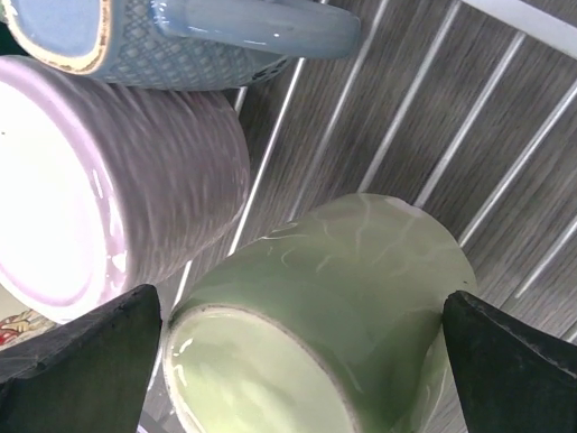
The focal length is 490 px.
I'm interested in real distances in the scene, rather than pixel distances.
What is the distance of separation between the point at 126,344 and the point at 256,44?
0.088 metres

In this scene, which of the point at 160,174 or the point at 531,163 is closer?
the point at 160,174

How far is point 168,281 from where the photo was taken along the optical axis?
0.348 metres

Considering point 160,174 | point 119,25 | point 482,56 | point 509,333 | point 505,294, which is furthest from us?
point 505,294

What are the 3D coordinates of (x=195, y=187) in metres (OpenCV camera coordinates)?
(-0.035, -0.011, 0.188)

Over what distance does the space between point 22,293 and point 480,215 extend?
198 mm

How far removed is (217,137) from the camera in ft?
0.667

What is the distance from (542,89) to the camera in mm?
189

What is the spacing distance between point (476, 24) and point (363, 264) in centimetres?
11.9

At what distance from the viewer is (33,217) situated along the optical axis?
0.595 ft

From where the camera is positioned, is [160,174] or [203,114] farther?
[203,114]

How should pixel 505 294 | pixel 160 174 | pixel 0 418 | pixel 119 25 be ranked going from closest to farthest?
pixel 0 418
pixel 119 25
pixel 160 174
pixel 505 294

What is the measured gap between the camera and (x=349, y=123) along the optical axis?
239mm

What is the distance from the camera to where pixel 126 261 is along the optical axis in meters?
0.165

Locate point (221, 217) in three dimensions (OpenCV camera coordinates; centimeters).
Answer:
(-2.9, 0.1, 21.3)

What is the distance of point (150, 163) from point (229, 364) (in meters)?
0.076

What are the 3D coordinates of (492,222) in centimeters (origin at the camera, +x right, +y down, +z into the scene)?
(9.2, 0.3, 21.4)

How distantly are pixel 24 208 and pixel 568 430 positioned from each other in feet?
0.600

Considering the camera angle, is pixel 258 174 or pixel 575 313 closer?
pixel 575 313

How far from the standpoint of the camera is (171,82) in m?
0.161

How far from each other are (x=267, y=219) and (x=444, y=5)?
14.4 cm

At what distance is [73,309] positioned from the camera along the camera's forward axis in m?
0.184

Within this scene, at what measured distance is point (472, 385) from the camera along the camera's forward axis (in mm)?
120
